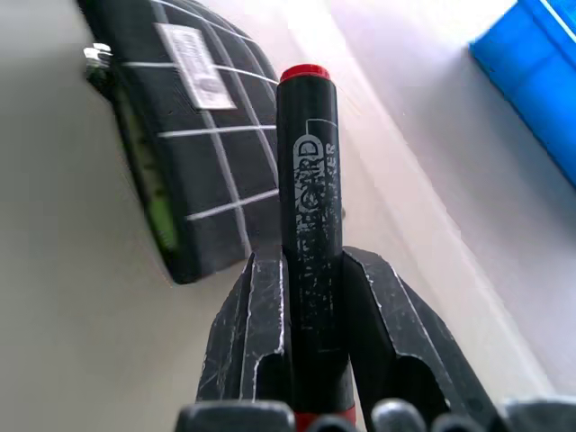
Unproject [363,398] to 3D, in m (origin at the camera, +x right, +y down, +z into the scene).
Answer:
(0.016, 0.036, 0.069)

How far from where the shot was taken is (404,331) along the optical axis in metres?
0.061

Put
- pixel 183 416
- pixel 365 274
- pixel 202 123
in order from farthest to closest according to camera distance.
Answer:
pixel 202 123 → pixel 365 274 → pixel 183 416

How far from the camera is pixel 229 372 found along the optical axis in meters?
0.056

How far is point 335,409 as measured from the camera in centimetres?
8.0

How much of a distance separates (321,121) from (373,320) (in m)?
0.050

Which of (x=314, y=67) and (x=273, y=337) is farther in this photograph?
(x=314, y=67)

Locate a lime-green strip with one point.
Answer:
(161, 220)

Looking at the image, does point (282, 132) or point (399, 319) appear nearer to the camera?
point (399, 319)

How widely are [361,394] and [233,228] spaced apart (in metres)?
0.099

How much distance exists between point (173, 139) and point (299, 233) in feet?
0.306

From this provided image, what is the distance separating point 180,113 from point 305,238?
0.107m

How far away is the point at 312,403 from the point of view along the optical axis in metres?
0.080

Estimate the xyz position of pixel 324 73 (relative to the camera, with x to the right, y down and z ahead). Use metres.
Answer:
(0.011, -0.037, 0.093)

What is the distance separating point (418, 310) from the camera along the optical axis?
65 millimetres

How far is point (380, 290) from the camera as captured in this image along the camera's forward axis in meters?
0.069

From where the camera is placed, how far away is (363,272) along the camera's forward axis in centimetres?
7.6

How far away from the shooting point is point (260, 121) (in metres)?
0.193
